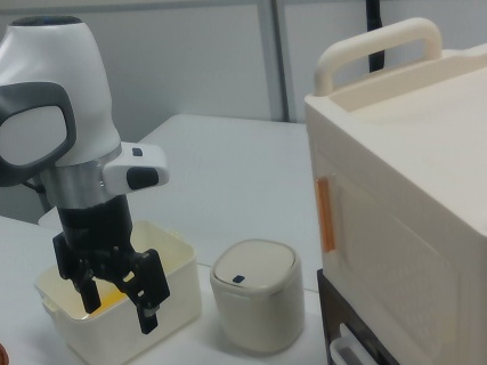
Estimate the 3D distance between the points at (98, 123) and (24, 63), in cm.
9.4
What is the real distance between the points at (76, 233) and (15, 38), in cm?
20.4
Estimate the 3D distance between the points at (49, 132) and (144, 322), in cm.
25.4
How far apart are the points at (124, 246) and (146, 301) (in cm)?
6.3
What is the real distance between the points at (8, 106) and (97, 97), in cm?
10.0
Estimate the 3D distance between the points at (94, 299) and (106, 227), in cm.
14.8
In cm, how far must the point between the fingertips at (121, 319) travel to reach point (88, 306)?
4.6
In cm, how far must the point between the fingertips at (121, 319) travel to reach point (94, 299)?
4.6
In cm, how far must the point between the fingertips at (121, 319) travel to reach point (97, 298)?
4.6
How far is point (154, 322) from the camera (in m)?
0.772
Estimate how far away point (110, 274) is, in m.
0.749
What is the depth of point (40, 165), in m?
0.624
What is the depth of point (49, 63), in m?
0.617
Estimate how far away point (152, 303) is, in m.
0.735
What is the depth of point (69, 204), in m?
0.693
